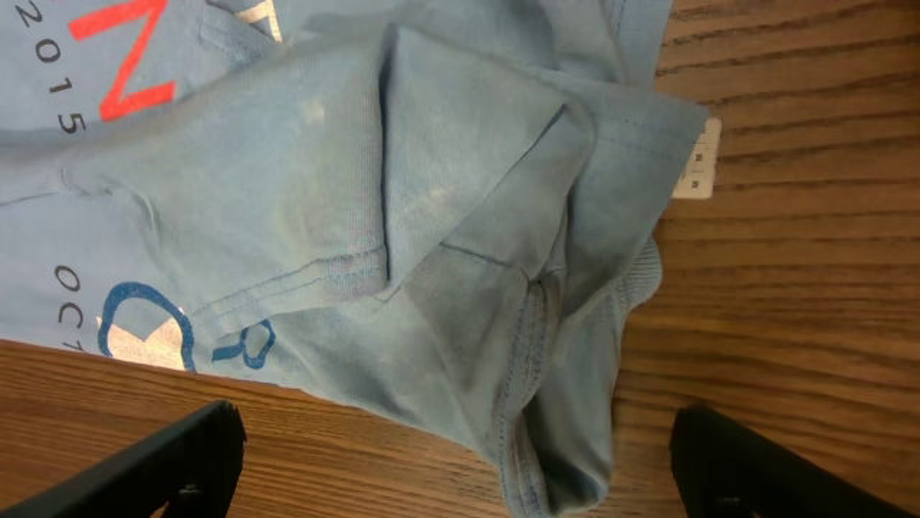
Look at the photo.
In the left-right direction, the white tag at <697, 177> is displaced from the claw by 3 in to the right.
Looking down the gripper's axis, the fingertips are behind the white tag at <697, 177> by 3 in.
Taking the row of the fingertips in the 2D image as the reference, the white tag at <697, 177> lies above it.
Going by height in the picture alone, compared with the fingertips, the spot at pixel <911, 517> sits lower.
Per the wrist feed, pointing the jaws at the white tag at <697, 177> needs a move up.
